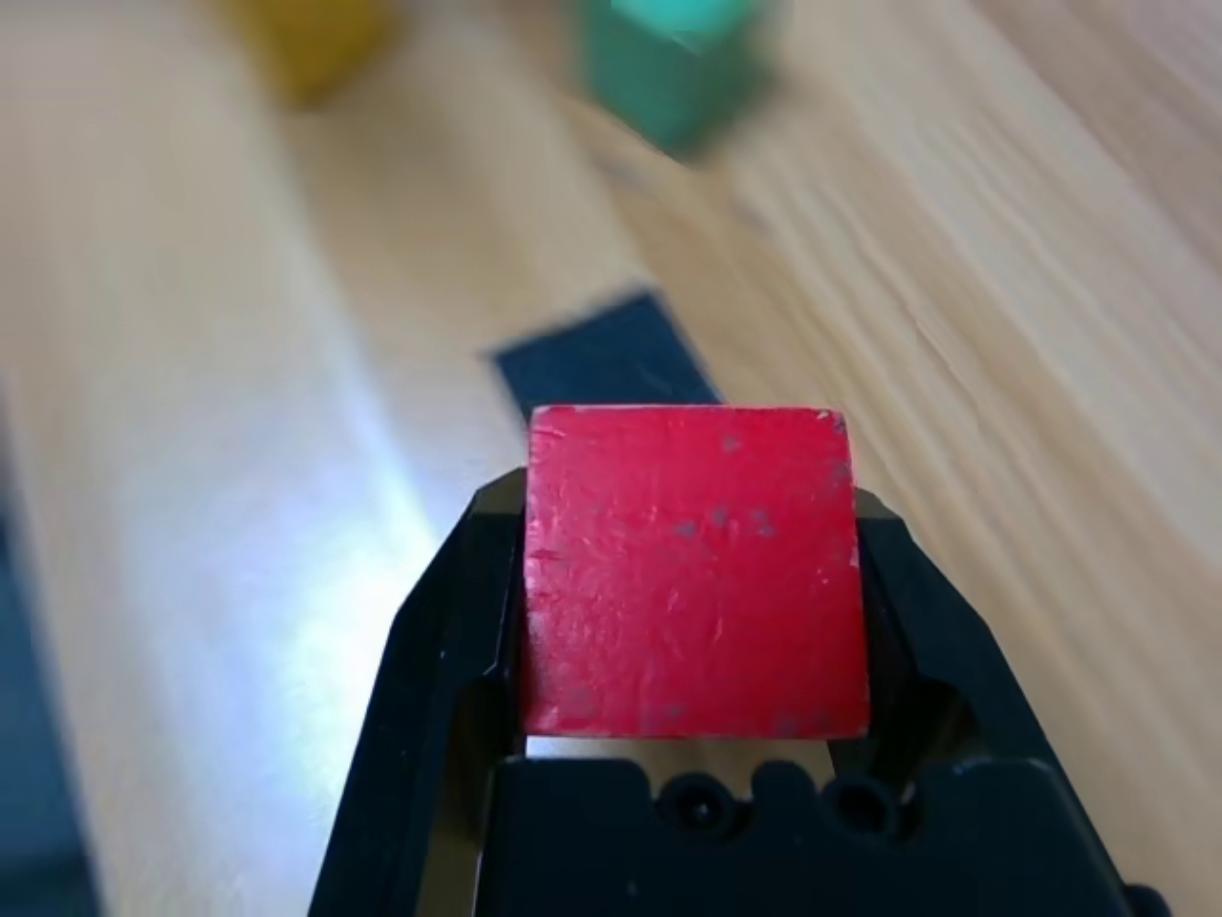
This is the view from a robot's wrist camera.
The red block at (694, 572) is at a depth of 9.7 cm.
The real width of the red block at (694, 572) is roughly 4.3 cm.
